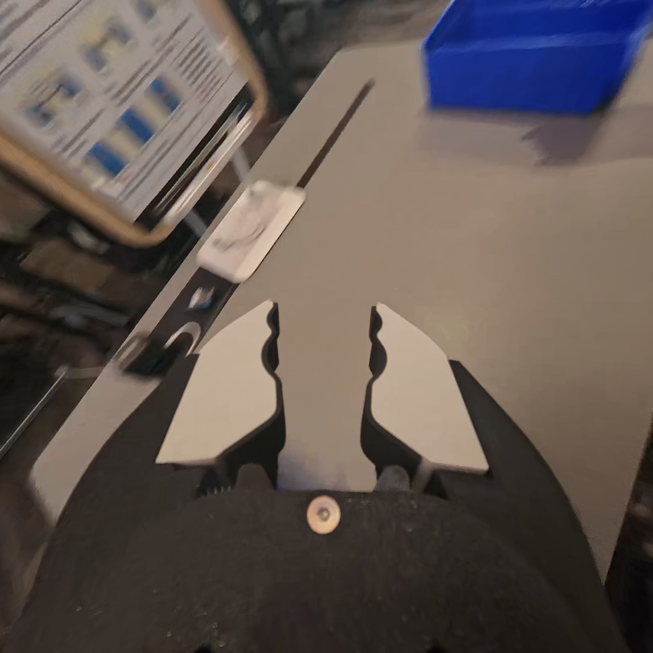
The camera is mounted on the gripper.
(1) Ranking pixel column 212, row 430 and pixel column 102, row 340 by distance from the camera, which comes out farther?
Solution: pixel column 102, row 340
(2) Which one is closer to the lens, pixel column 36, row 382 or pixel column 385, row 588, in this image?
Solution: pixel column 385, row 588
(3) Which is the closer of the two, pixel column 88, row 264 or pixel column 425, row 431?
Solution: pixel column 425, row 431
(4) At what distance from the camera does pixel column 524, row 468 appear, in centimetres? Leave out the unit.
Solution: 6.2
(5) how far is it pixel column 102, row 340 to pixel column 212, row 430
[centimetres] Leave out the unit.
Solution: 210.2
